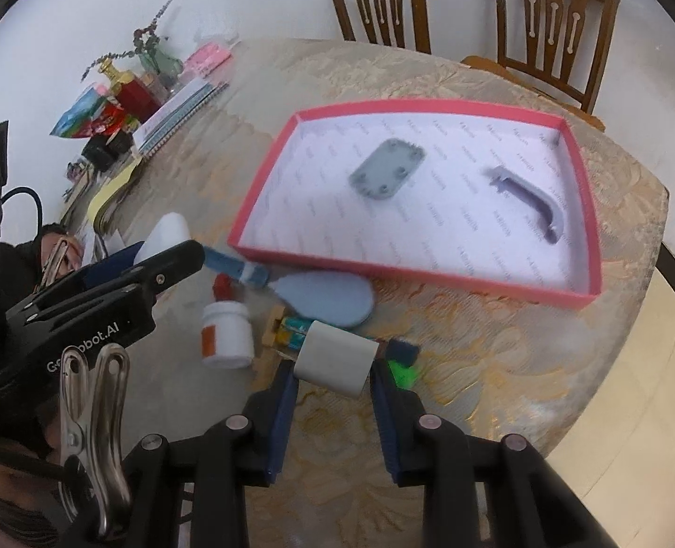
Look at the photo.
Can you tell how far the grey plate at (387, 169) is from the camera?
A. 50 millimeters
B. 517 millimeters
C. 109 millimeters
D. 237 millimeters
D. 237 millimeters
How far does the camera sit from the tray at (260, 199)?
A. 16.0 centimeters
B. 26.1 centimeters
B. 26.1 centimeters
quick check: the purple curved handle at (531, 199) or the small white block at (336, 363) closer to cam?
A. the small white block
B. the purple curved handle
A. the small white block
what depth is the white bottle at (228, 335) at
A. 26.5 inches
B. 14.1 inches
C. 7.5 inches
C. 7.5 inches
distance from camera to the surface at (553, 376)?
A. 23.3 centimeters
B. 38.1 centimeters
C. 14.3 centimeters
C. 14.3 centimeters
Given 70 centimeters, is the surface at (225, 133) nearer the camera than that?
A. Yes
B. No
A. Yes
